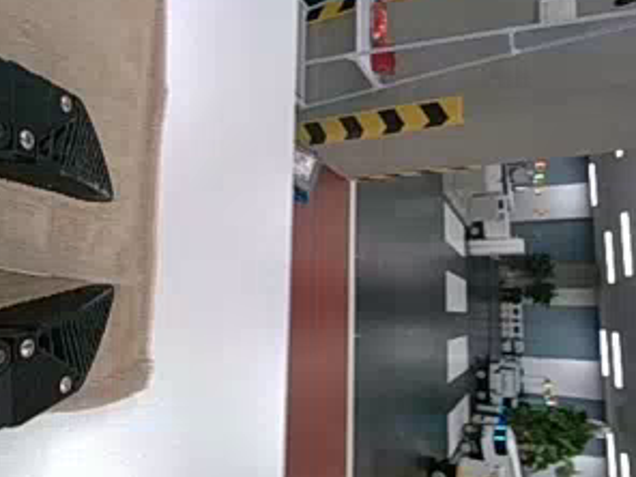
1. which one closer to camera, the towel at [37, 228] or point [377, 271]? Tell me briefly.
The closer one is the towel at [37, 228].
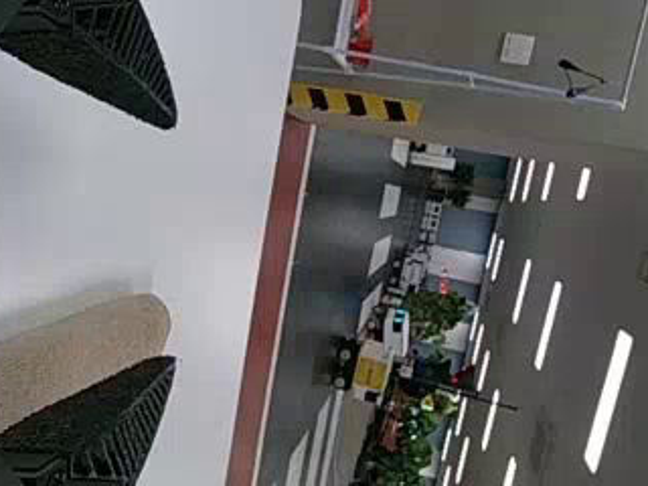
2. which one closer to camera, point [57, 254] or point [640, 150]? Tell me briefly.
The closer one is point [57, 254].
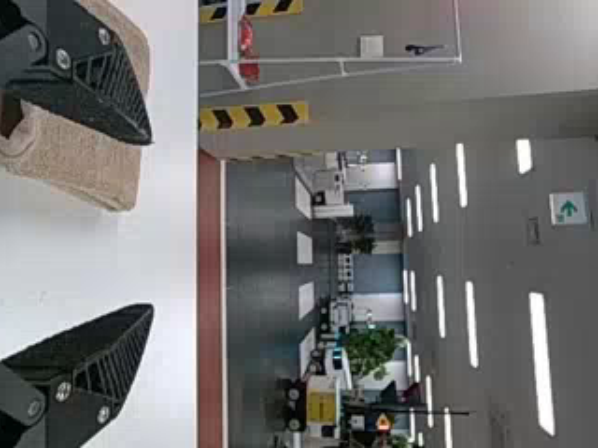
3. which one closer to camera, point [430, 111] or point [468, 301]? Tell me briefly.
The closer one is point [430, 111].
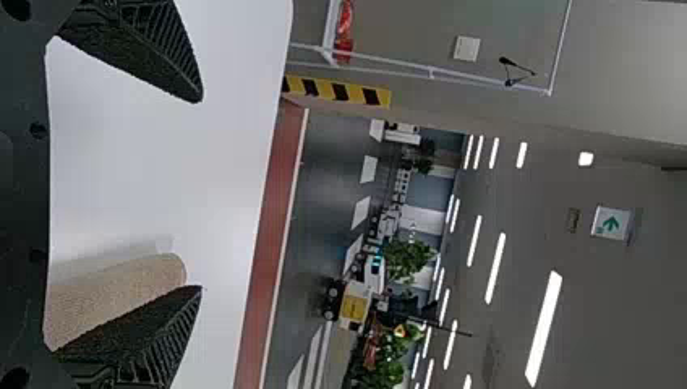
4. which one closer to camera, point [601, 93] or point [614, 305]? Tell me briefly.
The closer one is point [601, 93].
